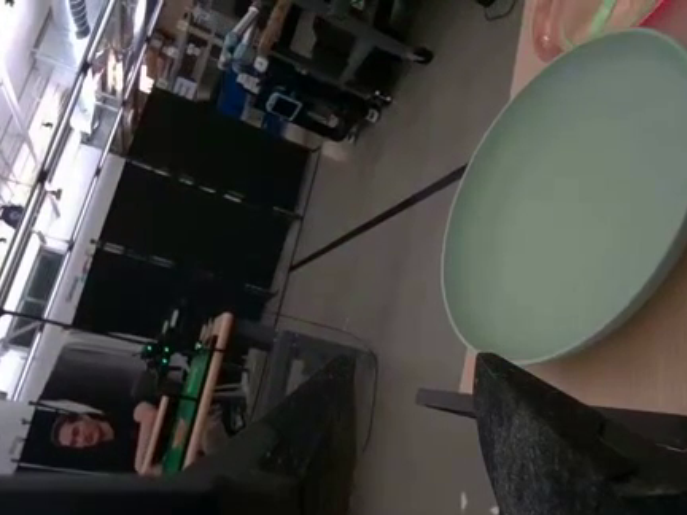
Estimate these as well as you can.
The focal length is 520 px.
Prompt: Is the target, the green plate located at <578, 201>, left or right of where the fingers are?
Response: Right, no doubt.

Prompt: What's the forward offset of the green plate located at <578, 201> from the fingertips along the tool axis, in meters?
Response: The green plate located at <578, 201> is 0.209 meters ahead.

